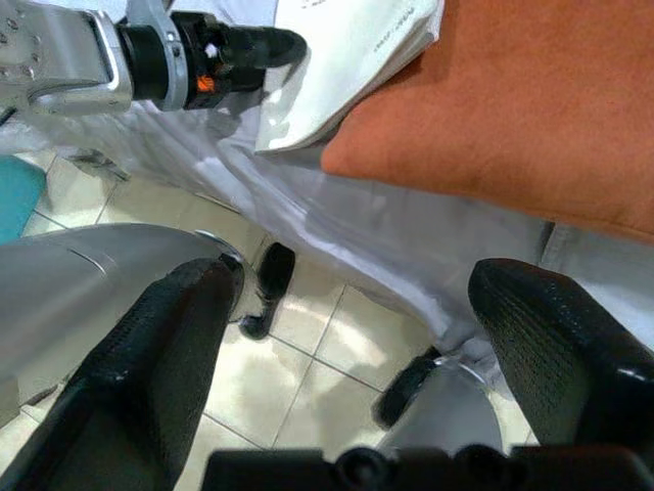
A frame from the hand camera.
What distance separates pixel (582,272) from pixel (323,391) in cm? They're about 57 centimeters apart.
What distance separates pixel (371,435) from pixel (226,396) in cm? They're about 28 centimeters apart.
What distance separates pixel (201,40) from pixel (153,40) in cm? They're about 3 centimeters apart.
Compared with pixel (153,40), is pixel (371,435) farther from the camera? yes
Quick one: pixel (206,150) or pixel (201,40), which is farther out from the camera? My answer is pixel (206,150).
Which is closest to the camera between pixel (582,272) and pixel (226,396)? Pixel (582,272) is nearer.
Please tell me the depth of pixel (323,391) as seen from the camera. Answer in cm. About 74 centimeters from the camera.
